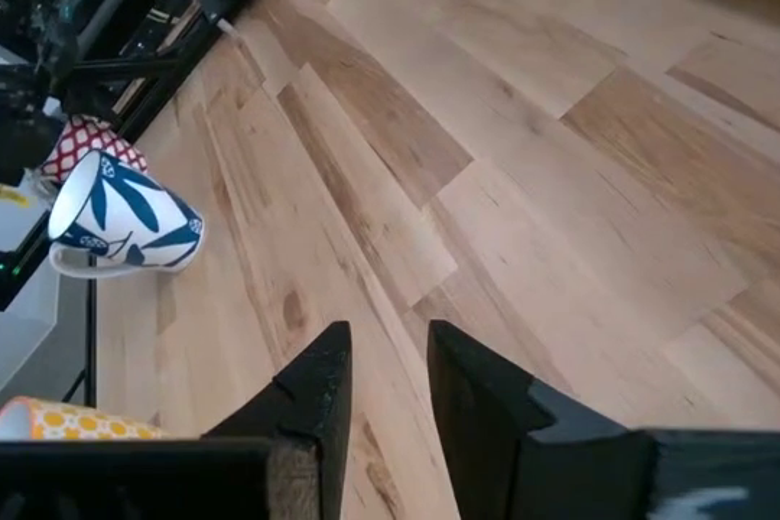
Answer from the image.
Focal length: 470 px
Query: Would the blue-leaf mug at (122, 218) make it through a 8.6 cm-wide passage?
(A) Yes (B) No
Result: (B) No
Query: Tell me the distance from the viewpoint to the white handle at (93, 273).
(A) 60.2 cm (B) 86.1 cm (C) 29.4 cm (D) 42.1 cm
Result: (D) 42.1 cm
Query: Report the point-to-point distance between the yellow-dotted mug at (31, 419) and the blue-leaf mug at (122, 218).
(A) 34.7 cm (B) 16.1 cm
Result: (B) 16.1 cm
Query: depth from camera for the yellow-dotted mug at (31, 419)
(A) 27.4 cm (B) 18.1 cm
Result: (A) 27.4 cm
